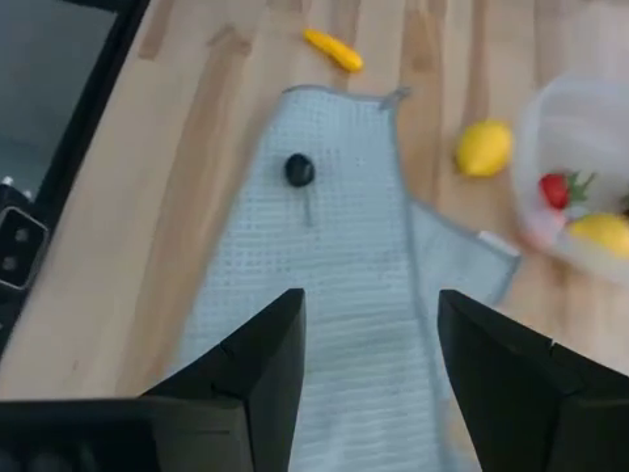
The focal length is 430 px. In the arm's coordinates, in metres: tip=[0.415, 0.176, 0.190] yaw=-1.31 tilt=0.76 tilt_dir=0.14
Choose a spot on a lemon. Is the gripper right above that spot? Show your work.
Lemon: at (485, 144)
Where the gripper would land: (326, 371)
Offset right in the image ~ 0.117 m
Offset up in the image ~ 0.166 m
Image right, in the arm's axes = (cos(yaw), sin(yaw)) = (cos(-1.31), sin(-1.31)) = (0.258, -0.966)
Image up, in the arm's axes = (-sin(yaw), cos(yaw)) = (0.966, 0.258)
Move = offset right * image right + offset up * image up = 0.117 * (0.258, -0.966) + 0.166 * (0.966, 0.258) = (0.191, -0.070) m
Goal = tip + move = (0.415, 0.176) + (0.191, -0.070) = (0.606, 0.106) m
Distance to move = sqrt(0.191**2 + (-0.070)**2) = 0.203 m
Lined up (within 0.02 m)? 0.203 >= 0.02, so no
